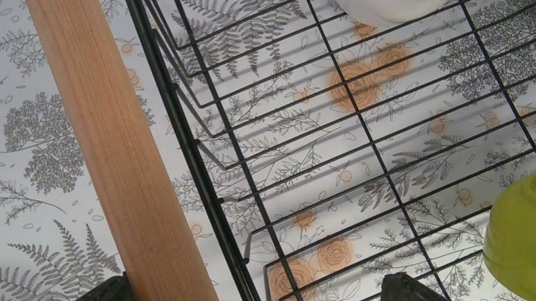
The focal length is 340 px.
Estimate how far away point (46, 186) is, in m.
0.28
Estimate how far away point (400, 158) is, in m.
0.28
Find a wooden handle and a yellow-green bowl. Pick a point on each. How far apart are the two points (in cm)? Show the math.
Wooden handle: at (160, 256), depth ~ 8.0 cm
Yellow-green bowl: at (532, 233), depth ~ 18.9 cm
Difference across the image ~ 18.2 cm
Depth difference = 18.9 - 8.0 = 10.9 cm
Total distance = sqrt(difference across the image**2 + depth difference**2) = sqrt(18.2**2 + 10.9**2) = 21.2 cm
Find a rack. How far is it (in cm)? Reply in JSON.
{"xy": [283, 93], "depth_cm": 28.8}
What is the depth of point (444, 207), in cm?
27.6
